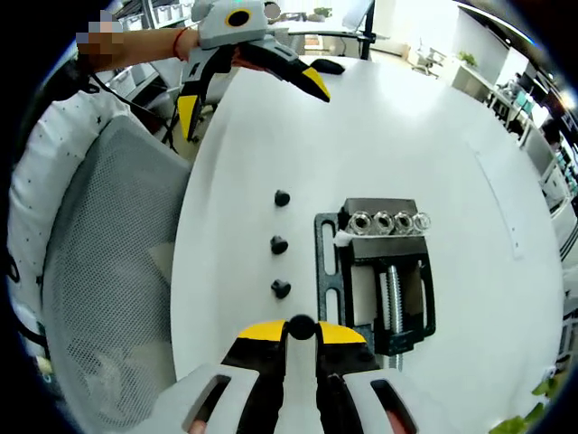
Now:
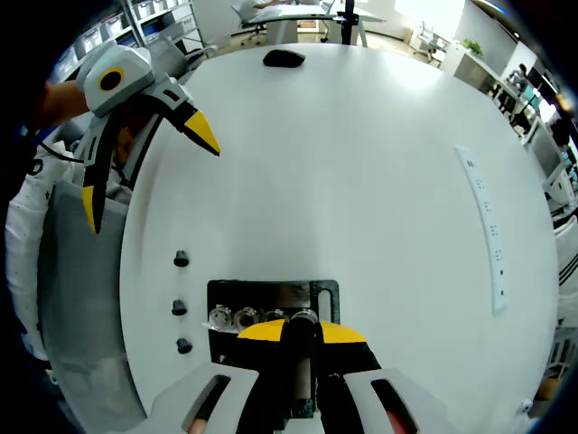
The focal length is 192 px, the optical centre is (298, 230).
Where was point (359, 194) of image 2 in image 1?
[415, 162]
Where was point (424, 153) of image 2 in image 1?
[446, 142]
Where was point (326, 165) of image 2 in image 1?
[389, 142]
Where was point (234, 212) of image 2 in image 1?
[330, 165]
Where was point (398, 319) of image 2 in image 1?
[458, 248]
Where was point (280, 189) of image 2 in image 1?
[362, 153]
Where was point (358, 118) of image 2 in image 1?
[399, 116]
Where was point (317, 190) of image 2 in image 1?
[388, 156]
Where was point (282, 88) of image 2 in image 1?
[337, 88]
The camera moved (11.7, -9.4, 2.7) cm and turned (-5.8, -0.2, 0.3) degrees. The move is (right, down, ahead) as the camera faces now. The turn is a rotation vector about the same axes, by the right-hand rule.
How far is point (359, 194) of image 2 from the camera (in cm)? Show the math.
Same point in image 1: (415, 162)
Lens distortion: too large to triangulate
Depth ≈ 21.3 cm
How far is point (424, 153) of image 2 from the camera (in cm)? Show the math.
Same point in image 1: (446, 142)
Lens distortion: too large to triangulate
Depth ≈ 23.2 cm
